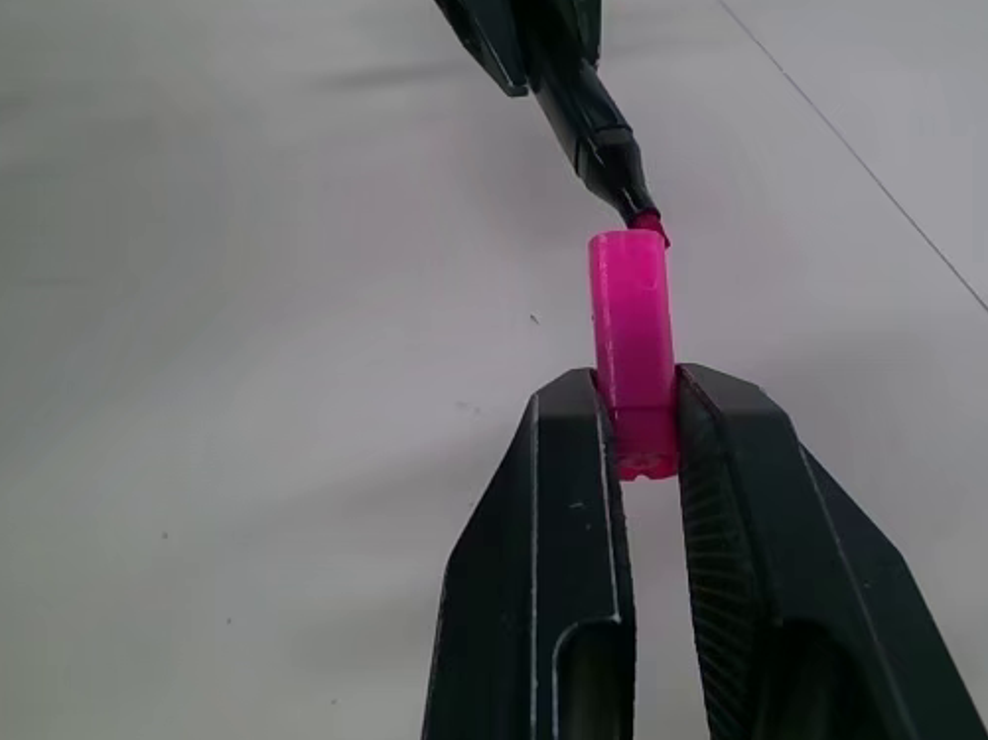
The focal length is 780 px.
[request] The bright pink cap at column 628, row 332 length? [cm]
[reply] 3.2 centimeters
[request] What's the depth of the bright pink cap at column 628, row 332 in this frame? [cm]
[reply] 9.8 centimeters
